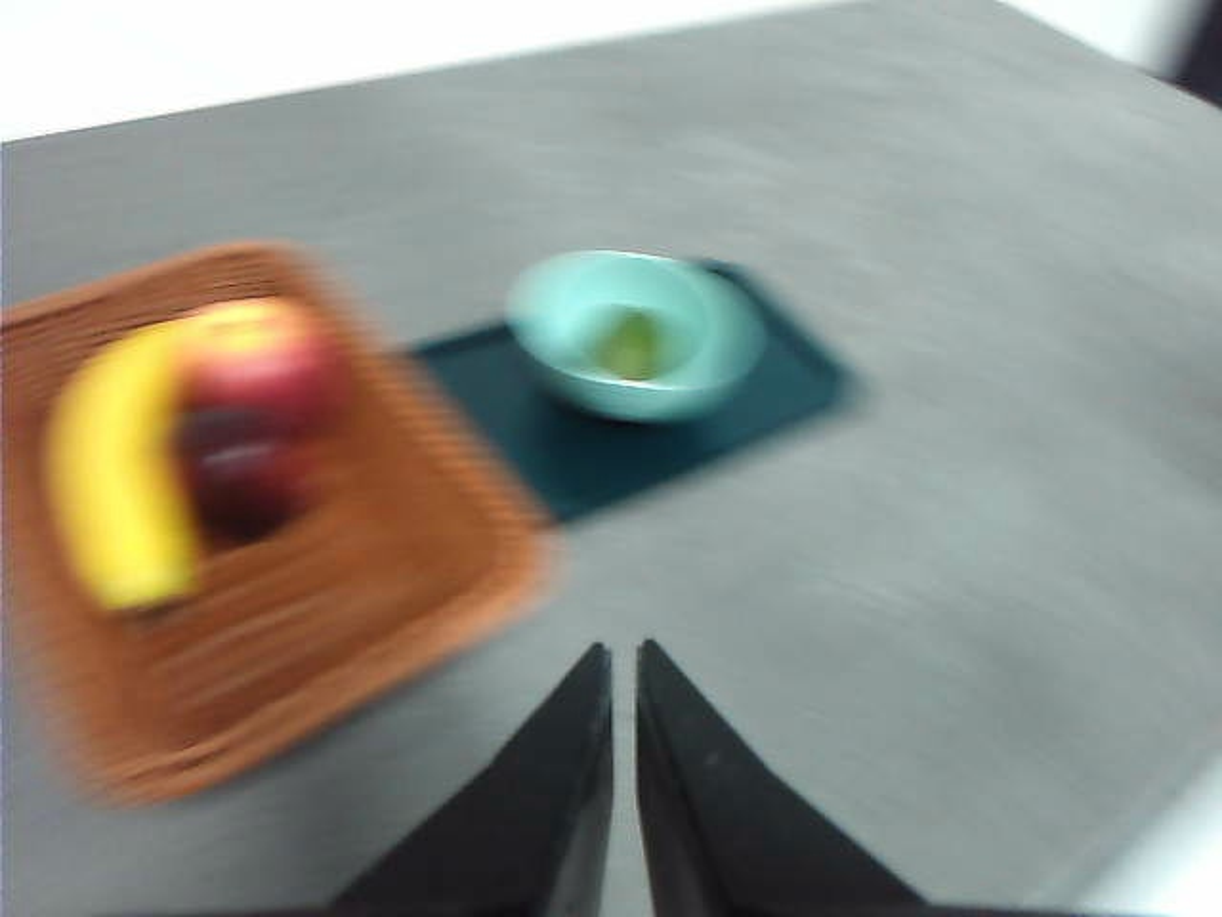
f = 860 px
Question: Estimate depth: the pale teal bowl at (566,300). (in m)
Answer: 0.521 m.

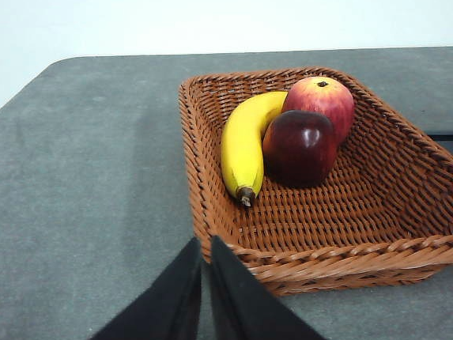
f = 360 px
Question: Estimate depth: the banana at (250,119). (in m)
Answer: 0.357 m.

